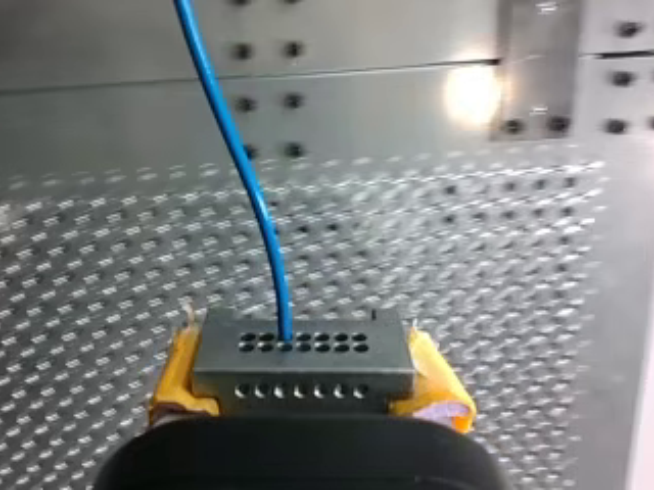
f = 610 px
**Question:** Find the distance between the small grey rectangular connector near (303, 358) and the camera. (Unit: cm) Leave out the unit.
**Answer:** 12

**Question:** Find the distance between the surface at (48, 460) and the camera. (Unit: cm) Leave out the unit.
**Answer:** 44

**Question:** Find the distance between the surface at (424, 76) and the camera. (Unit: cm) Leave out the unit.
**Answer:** 40

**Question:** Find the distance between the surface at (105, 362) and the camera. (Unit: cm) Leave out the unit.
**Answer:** 42

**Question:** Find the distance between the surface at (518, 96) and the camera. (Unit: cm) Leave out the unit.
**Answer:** 40

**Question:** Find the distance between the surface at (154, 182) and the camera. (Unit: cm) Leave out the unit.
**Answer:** 39

